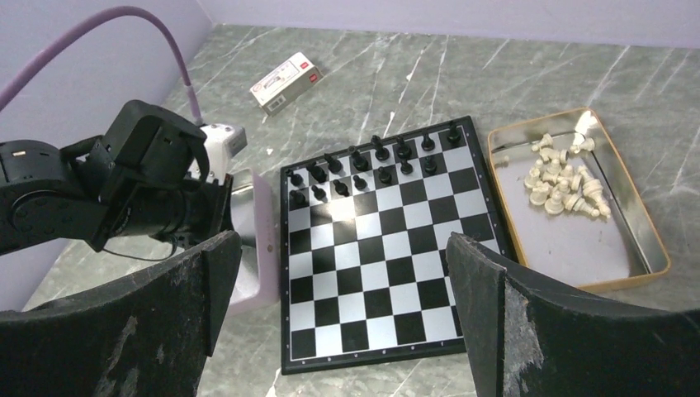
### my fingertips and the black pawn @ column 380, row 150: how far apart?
344 millimeters

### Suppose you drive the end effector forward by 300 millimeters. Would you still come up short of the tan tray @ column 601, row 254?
no

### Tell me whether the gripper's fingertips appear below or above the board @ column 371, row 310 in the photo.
above

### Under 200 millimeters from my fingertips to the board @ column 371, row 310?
no

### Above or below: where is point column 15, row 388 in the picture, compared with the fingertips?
below

